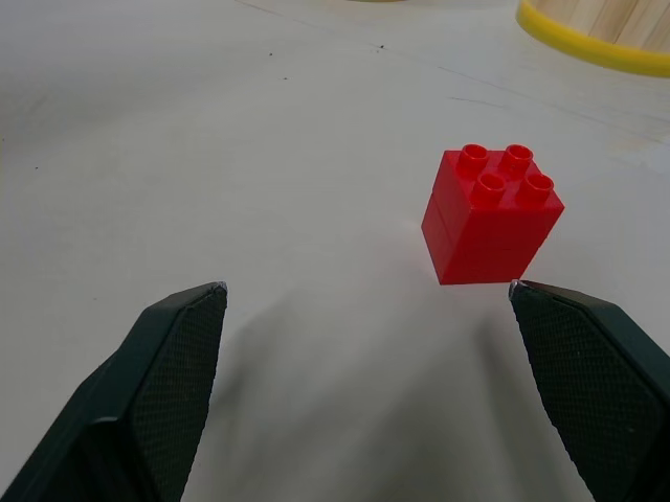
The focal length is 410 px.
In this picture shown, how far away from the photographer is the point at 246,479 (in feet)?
0.305

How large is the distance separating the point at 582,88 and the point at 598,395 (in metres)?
0.246

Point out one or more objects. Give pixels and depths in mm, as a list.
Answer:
- red cube (491, 214): 113 mm

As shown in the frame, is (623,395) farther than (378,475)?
No

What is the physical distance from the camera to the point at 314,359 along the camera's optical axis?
0.377 ft

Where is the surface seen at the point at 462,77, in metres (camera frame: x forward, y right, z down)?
(0.244, 0.078, -0.102)

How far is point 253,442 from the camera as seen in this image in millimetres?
99

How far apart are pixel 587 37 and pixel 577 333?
0.990ft

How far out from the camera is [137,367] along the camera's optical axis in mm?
62

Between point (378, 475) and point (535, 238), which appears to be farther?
point (535, 238)

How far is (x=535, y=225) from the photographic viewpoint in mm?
117

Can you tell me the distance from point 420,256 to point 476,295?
0.023 metres

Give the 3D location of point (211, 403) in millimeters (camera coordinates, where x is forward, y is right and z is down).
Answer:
(105, -30, 39)

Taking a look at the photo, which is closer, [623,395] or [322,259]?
[623,395]

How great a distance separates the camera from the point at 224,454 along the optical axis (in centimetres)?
9.6

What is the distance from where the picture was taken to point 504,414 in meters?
0.104

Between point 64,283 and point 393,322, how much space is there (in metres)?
0.103

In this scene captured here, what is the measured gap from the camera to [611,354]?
0.216 ft
